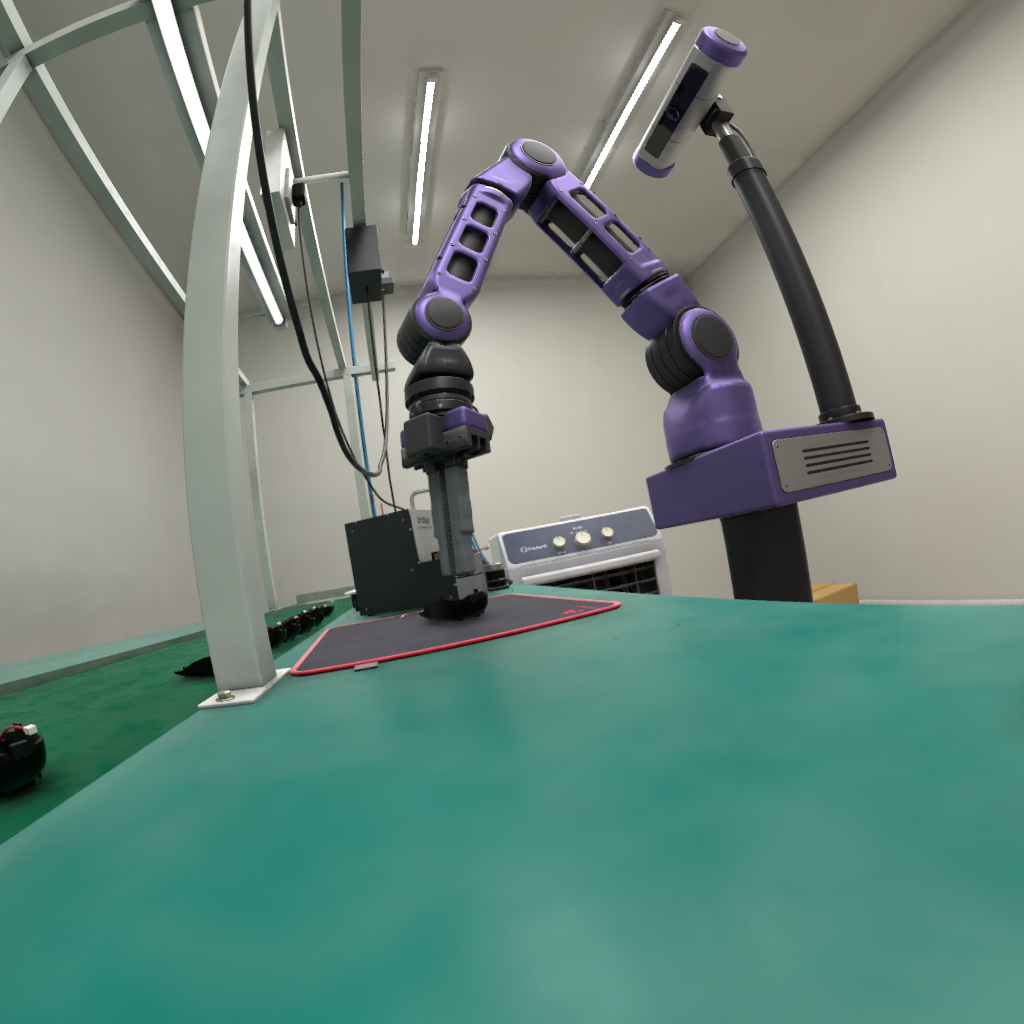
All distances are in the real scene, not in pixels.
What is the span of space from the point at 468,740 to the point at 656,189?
3149 millimetres

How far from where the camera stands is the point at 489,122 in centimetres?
180.8

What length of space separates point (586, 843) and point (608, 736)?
2.17 inches

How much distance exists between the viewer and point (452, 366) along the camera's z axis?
0.47 metres

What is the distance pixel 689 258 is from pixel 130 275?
3698 millimetres

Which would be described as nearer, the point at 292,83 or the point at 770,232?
the point at 770,232

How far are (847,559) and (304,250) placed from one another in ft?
12.15

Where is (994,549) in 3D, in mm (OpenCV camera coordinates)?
(2262, 176, 1586)

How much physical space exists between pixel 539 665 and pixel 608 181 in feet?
9.52

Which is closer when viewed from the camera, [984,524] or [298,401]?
[984,524]

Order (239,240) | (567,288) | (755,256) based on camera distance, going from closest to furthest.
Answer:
(239,240) → (755,256) → (567,288)

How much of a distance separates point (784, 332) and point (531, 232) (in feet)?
5.68

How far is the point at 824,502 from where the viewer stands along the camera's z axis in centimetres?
273.4

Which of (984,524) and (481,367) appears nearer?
(984,524)

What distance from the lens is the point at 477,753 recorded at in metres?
0.14

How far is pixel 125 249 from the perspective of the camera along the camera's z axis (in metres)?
1.83

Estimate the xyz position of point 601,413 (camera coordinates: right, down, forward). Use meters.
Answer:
(0.602, -0.663, 3.310)

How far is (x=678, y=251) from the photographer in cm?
320.4

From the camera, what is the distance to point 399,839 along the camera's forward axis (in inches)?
3.64

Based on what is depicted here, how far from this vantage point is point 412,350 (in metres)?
0.49

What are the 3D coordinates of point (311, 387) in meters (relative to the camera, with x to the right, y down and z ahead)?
(-1.258, -0.781, 2.927)

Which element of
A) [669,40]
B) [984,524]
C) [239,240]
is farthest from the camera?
[984,524]

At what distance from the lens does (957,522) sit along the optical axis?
1.80 metres
